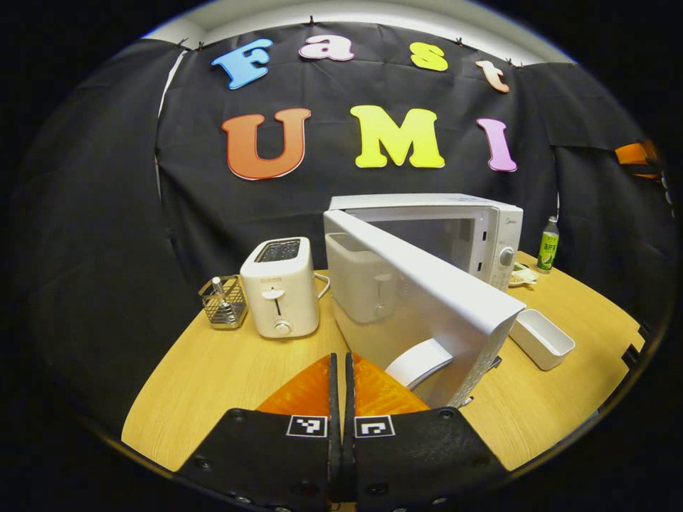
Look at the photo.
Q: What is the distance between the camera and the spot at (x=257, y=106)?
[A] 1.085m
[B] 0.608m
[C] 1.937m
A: [B]
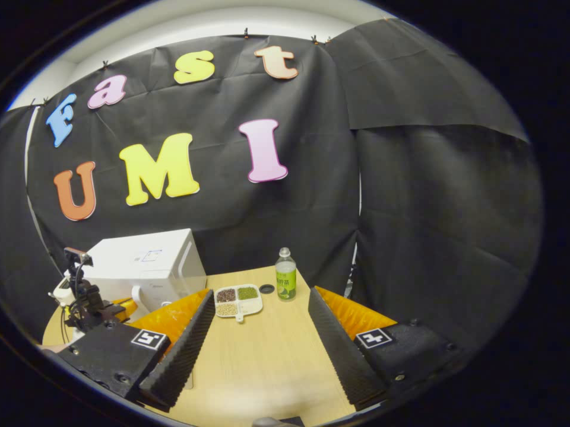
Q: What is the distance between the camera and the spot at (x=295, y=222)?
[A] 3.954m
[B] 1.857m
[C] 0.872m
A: [C]
